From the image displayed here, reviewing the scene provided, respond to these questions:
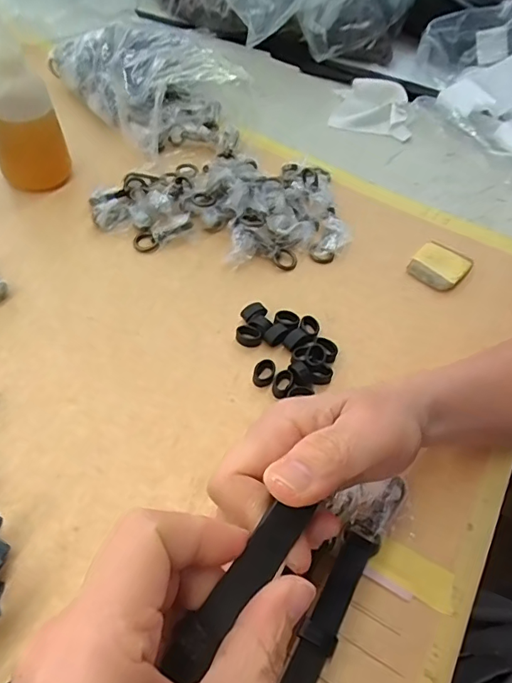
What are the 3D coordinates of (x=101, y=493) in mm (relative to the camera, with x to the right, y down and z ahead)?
(-98, 96, 299)

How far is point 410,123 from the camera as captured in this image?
606 mm

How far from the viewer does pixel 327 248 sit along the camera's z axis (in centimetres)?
44.9

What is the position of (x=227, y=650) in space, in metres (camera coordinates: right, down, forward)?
(-0.009, 0.100, 0.154)

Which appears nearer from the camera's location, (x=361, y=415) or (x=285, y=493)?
(x=285, y=493)

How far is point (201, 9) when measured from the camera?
2.400 feet

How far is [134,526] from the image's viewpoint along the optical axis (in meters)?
0.152

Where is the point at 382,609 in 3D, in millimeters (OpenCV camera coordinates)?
(71, 151, 271)

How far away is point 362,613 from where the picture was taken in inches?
10.57

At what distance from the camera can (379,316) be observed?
418mm

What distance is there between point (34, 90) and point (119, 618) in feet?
1.482

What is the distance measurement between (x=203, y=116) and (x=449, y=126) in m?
0.304

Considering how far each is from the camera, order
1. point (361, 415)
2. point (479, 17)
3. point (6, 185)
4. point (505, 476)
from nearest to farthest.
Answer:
point (361, 415) < point (505, 476) < point (6, 185) < point (479, 17)

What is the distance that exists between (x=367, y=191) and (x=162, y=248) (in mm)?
237

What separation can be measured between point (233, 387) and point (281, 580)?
0.189 meters

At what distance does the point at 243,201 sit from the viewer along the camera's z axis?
1.442 feet

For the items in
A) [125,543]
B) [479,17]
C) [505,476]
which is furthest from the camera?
[479,17]

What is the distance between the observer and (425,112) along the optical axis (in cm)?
61.5

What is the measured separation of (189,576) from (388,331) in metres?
0.289

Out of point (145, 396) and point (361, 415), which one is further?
point (145, 396)

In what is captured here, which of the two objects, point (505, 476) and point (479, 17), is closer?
point (505, 476)

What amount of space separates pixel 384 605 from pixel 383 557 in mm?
25

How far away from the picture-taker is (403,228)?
48.7cm
